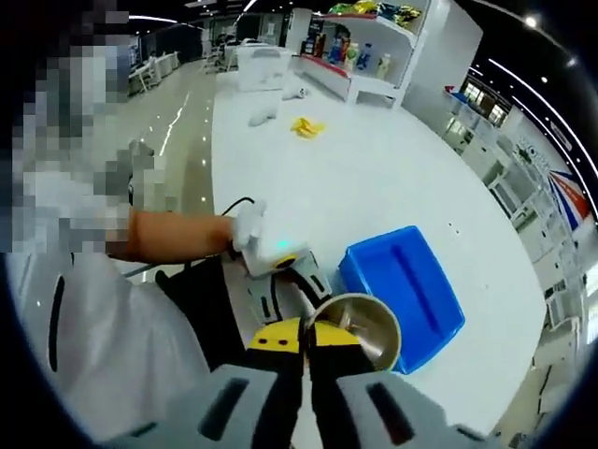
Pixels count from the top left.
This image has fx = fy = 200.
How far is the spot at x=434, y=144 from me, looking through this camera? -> ~0.805 m
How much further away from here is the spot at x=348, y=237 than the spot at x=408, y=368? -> ~0.199 m
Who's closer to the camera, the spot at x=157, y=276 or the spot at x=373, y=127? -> the spot at x=157, y=276
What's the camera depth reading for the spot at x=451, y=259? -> ~0.406 m
